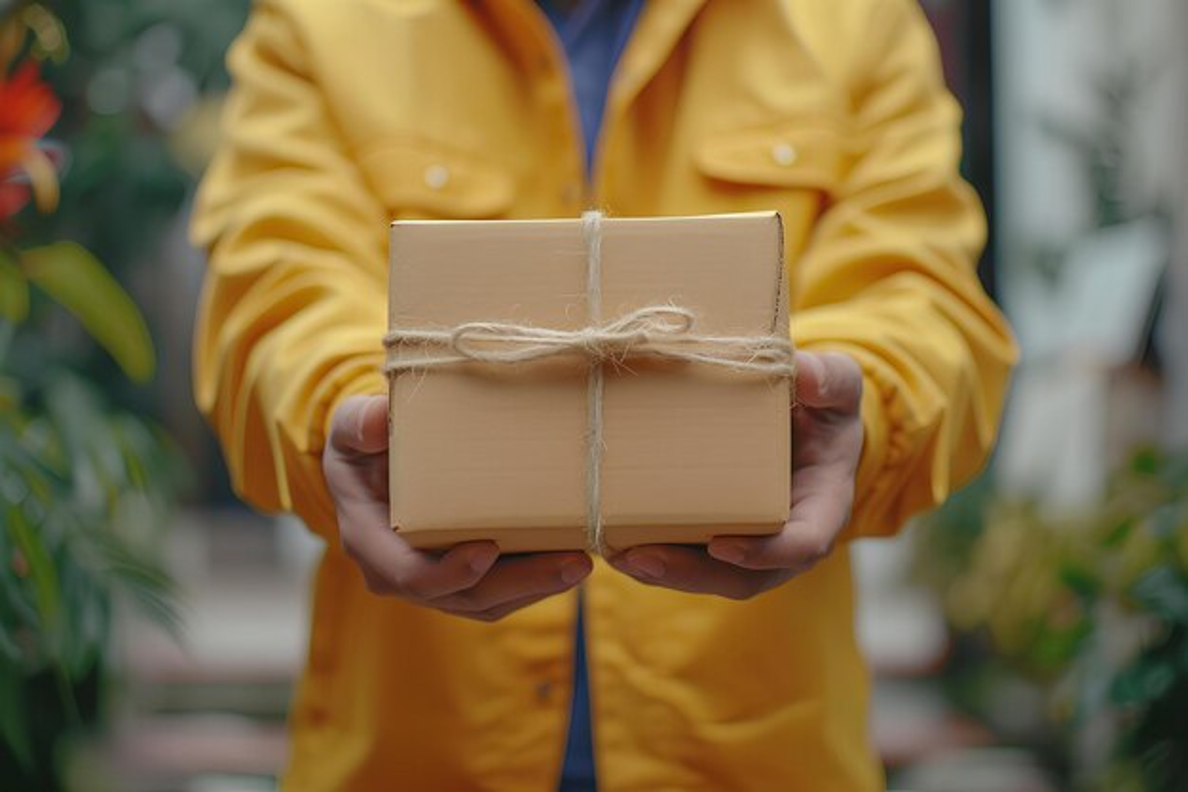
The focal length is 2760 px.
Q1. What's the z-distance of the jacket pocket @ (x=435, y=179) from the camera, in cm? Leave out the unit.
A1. 179

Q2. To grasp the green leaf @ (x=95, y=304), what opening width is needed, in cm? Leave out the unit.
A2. 4

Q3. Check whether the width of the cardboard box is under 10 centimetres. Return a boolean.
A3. False

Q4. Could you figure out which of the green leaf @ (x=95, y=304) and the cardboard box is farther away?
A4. green leaf

